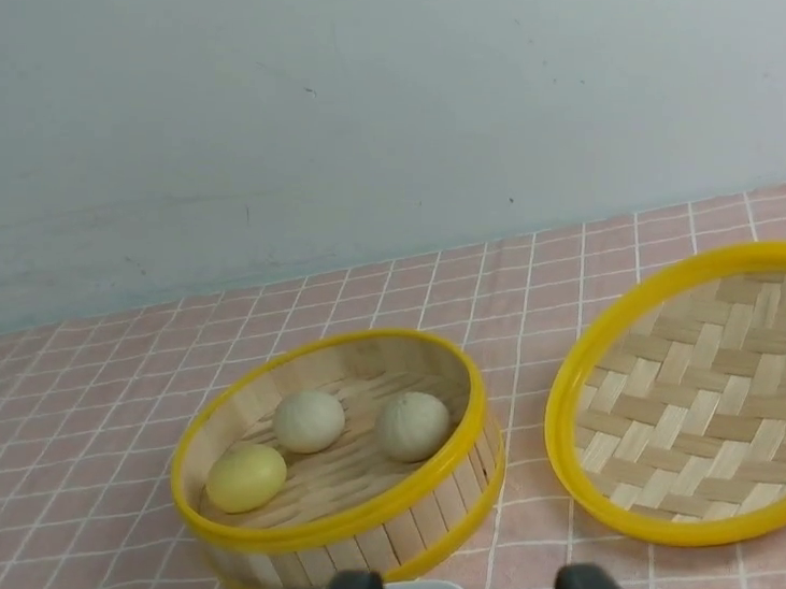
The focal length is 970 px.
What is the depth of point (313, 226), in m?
0.987
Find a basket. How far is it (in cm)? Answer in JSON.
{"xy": [377, 514], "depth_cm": 58.6}
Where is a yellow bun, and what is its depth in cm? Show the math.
Location: (244, 482)
Endpoints: (216, 507), (274, 449)
Span in the image = sqrt((274 - 216)**2 + (507 - 449)**2) = 82 px
True span ~ 5.5 cm
Distance = focal length * true span / span in the image = 970 * 5.5 / 82 = 65.1 cm
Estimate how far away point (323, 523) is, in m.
0.586
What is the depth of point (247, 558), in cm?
61.0
